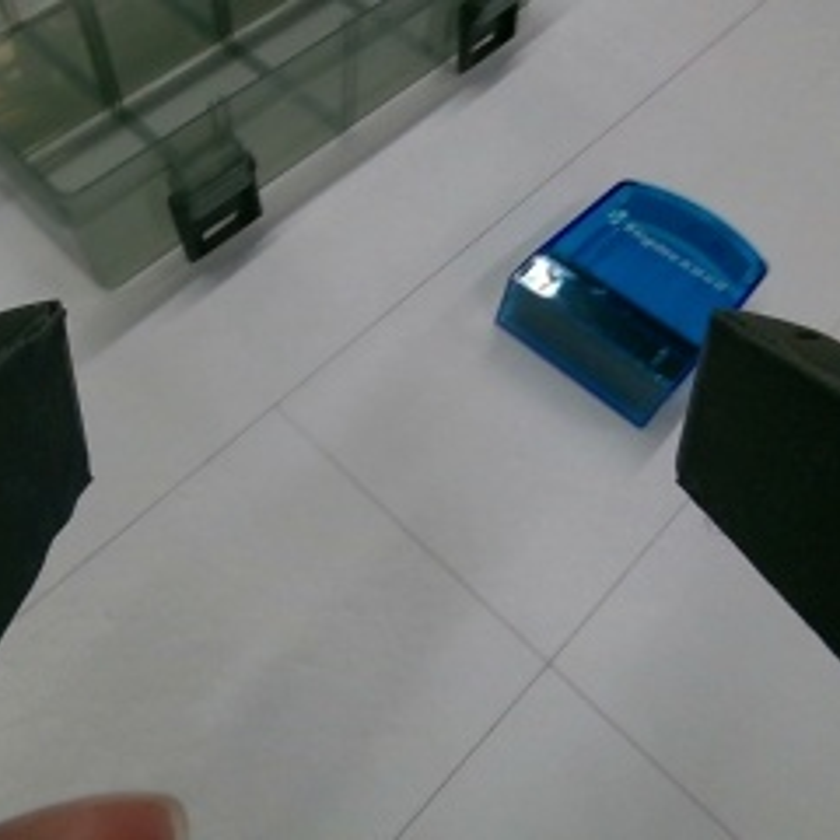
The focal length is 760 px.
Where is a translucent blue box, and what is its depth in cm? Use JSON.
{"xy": [614, 295], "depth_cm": 19.7}
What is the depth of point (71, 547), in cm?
18.8
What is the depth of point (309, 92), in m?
0.222
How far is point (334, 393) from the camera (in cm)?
20.8
